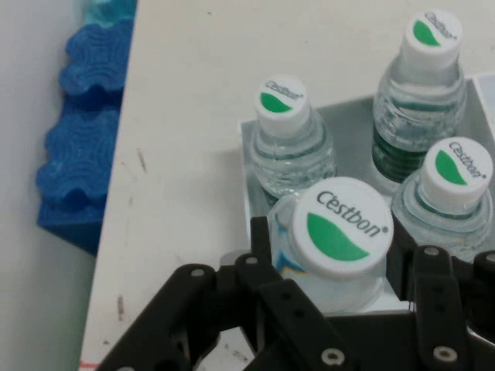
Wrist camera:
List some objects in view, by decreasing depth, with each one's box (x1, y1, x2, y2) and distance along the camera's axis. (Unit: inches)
1. blue plastic block: [59, 20, 133, 111]; 24.7 in
2. blue plastic block: [36, 103, 119, 254]; 22.2 in
3. gray plastic tray: [241, 77, 495, 225]; 16.4 in

